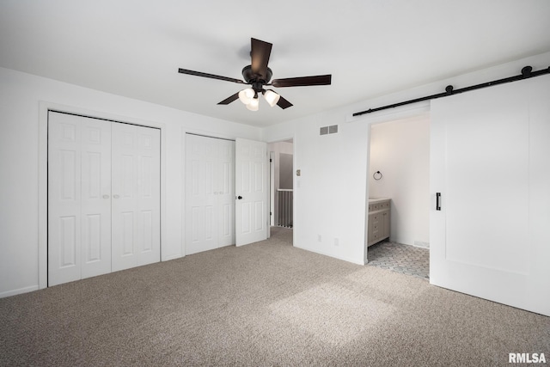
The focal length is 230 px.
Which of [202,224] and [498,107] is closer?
[498,107]

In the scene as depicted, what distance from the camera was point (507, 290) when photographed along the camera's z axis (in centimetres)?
232

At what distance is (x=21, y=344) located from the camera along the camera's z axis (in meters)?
1.74

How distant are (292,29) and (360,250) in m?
3.07

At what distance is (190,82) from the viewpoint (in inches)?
110

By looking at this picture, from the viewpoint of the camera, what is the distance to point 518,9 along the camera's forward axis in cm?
162

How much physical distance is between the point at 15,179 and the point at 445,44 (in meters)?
4.64

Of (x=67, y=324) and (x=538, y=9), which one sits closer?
(x=538, y=9)

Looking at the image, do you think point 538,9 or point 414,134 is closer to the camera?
point 538,9

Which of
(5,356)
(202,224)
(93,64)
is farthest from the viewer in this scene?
(202,224)

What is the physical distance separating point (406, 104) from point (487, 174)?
4.05 feet

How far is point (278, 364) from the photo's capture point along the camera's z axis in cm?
155

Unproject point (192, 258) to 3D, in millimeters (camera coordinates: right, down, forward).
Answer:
(-1395, 1258, 3807)

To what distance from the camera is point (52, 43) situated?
204 centimetres

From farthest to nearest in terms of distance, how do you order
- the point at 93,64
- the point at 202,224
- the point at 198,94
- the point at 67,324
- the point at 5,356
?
the point at 202,224 → the point at 198,94 → the point at 93,64 → the point at 67,324 → the point at 5,356

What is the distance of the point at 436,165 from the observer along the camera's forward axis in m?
2.77

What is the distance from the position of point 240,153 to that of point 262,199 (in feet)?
3.72

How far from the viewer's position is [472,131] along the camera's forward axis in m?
2.53

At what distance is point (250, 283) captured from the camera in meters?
2.84

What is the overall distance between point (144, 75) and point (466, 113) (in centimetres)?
371

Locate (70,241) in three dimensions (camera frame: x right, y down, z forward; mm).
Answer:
(-2618, 739, 2902)

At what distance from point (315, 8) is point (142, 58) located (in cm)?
176

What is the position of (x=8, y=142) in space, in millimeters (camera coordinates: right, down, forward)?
(-2953, -457, 2504)
